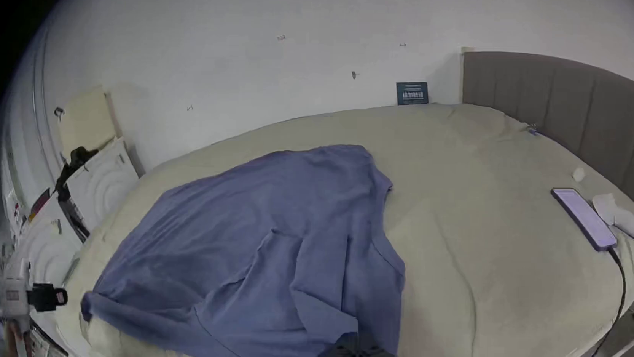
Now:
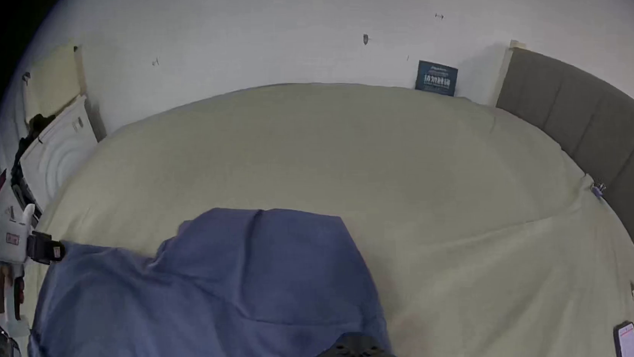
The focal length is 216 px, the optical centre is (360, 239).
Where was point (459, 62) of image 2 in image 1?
[426, 76]
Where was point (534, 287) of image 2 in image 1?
[462, 166]
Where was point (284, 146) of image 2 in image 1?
[321, 143]
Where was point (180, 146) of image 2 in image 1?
[246, 154]
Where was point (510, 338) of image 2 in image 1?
[447, 180]
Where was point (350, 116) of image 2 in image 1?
[354, 126]
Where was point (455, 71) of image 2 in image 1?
[425, 84]
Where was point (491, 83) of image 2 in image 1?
[455, 86]
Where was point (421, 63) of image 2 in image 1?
[398, 84]
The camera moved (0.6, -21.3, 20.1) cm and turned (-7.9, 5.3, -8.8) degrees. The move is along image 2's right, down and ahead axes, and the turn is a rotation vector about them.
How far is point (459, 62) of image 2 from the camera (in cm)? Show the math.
In image 1: (426, 76)
Lens distortion: too large to triangulate
Depth by eye ≈ 64.2 cm
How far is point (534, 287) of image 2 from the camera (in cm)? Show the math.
In image 1: (462, 166)
Lens distortion: too large to triangulate
Depth by eye ≈ 17.3 cm
